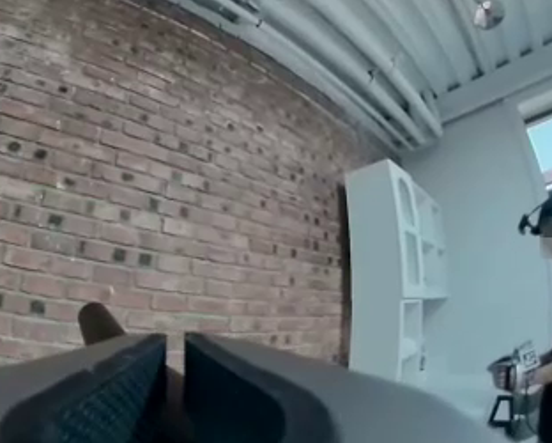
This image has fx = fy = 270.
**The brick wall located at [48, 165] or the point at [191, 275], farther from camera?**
The point at [191, 275]

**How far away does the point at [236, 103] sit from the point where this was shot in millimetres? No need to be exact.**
1124 millimeters

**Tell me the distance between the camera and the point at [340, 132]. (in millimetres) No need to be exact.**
1808 millimeters

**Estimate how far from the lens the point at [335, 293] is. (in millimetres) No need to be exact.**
1411 millimeters

